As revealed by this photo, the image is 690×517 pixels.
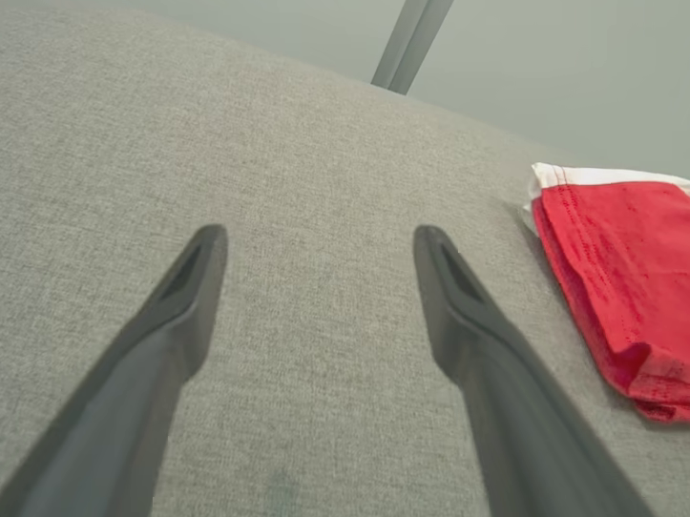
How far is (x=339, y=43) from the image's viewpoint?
2.287 ft

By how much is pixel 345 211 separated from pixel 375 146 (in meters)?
0.086

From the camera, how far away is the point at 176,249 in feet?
0.659

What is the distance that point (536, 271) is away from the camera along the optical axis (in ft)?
0.934

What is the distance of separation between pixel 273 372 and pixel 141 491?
0.116 metres

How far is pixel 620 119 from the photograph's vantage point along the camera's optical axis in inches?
32.07

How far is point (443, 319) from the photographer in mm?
86

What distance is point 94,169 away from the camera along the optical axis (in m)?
0.213

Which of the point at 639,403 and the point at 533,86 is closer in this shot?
the point at 639,403

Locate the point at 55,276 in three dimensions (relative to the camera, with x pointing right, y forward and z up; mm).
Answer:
(-111, 172, -7)

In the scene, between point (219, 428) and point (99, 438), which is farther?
point (219, 428)

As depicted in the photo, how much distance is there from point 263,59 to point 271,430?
1.031 feet

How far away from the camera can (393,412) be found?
19.0 cm

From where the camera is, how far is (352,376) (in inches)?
7.62

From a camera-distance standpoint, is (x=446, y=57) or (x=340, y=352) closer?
(x=340, y=352)

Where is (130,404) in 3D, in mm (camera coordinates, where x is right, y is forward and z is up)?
(-31, 67, -21)

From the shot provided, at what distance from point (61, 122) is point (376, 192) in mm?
180
